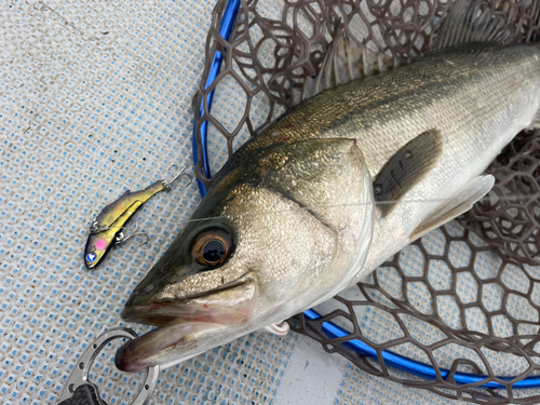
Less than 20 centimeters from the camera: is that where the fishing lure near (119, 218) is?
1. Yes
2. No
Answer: 2. No
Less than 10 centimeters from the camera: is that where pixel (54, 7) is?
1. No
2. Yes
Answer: 1. No
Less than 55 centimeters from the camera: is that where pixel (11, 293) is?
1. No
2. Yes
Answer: 2. Yes
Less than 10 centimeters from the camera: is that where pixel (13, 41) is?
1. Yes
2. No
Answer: 2. No
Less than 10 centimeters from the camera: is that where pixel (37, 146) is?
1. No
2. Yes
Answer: 1. No
